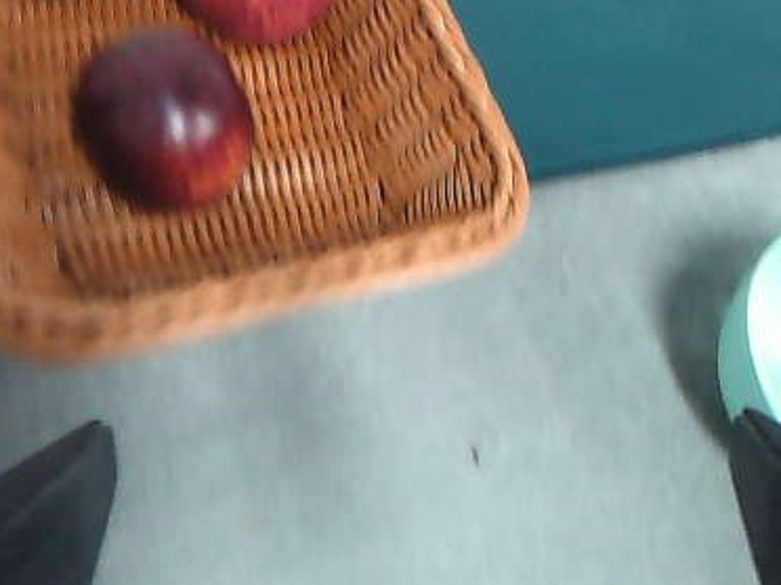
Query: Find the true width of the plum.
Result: Approx. 5.6 centimetres.
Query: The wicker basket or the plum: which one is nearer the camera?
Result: The plum.
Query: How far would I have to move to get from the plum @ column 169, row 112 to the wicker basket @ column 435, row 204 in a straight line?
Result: Approx. 10.8 centimetres.
